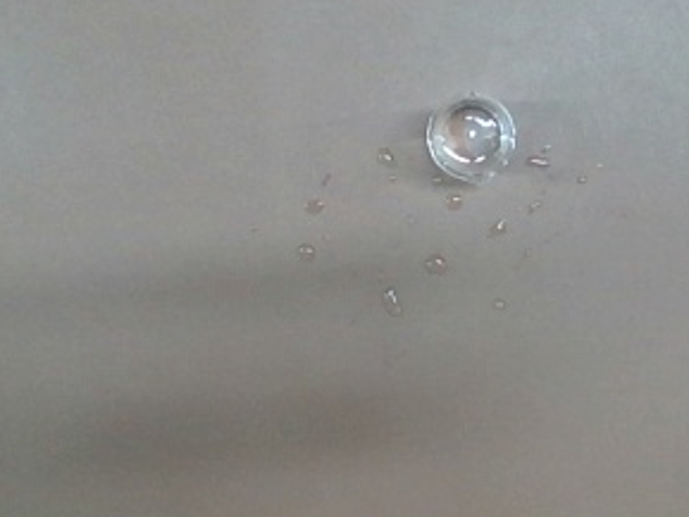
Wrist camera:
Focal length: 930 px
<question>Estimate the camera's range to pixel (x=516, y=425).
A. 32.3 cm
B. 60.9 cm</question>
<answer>B</answer>
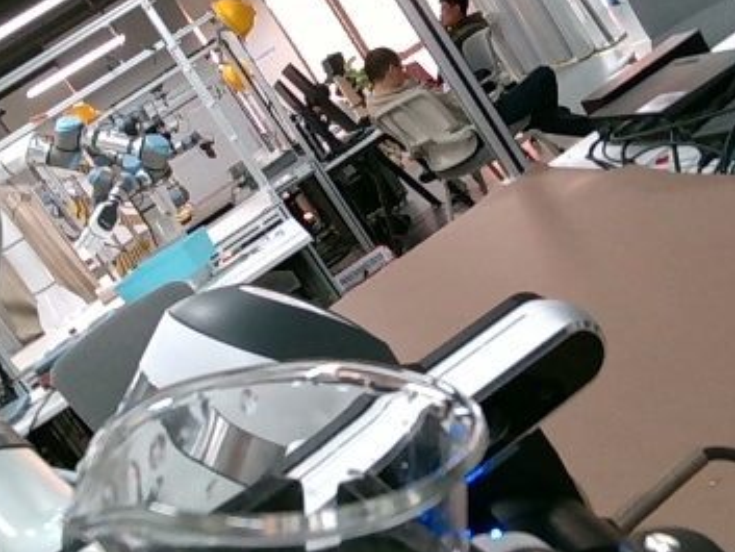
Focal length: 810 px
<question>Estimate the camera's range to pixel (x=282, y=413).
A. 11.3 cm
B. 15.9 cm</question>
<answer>B</answer>
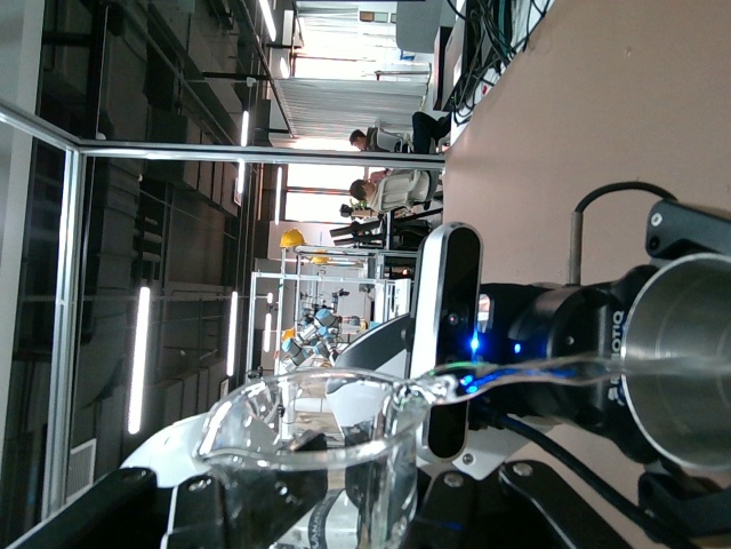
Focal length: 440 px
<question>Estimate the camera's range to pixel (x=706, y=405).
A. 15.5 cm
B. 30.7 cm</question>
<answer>A</answer>
